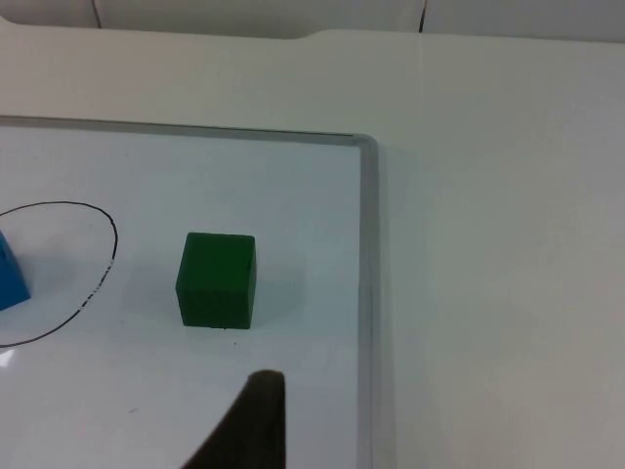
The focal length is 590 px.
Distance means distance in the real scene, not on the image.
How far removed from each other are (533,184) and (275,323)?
277 millimetres

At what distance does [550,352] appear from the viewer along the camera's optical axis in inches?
16.91

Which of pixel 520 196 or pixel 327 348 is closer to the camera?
pixel 327 348

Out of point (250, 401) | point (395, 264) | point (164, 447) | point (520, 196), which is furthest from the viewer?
point (520, 196)

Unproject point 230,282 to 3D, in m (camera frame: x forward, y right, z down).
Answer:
(0.397, -0.054, 0.021)

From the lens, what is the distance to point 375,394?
40.2cm

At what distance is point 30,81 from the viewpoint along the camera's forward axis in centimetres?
63.4

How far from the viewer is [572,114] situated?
615 mm

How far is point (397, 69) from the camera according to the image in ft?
2.181

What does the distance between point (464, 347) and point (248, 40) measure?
45.3 cm

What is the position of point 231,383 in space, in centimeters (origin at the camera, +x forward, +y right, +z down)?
(40.6, -5.4, 9.0)

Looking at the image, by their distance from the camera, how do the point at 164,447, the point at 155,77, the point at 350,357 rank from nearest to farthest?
the point at 164,447, the point at 350,357, the point at 155,77

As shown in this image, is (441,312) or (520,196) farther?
(520,196)

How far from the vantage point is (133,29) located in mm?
757

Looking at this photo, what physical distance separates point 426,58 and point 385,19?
8.7 cm

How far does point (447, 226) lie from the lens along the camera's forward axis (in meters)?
0.509

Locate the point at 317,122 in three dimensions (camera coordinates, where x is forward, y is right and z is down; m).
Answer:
(0.599, 0.007, -0.130)

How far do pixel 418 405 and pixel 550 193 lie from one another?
0.825 ft

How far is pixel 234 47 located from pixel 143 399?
443 mm

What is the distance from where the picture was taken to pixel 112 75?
25.39 inches

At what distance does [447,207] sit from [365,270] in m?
0.106

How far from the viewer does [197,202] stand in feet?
1.701

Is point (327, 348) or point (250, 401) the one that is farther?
point (327, 348)
